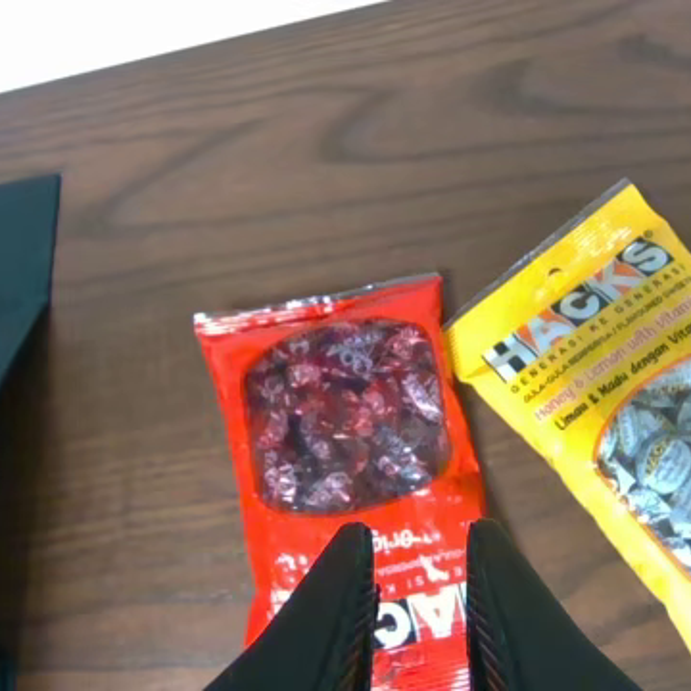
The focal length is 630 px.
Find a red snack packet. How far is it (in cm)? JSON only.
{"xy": [346, 428], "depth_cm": 25.0}
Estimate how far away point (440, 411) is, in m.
0.252
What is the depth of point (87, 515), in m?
0.278
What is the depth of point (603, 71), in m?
0.322
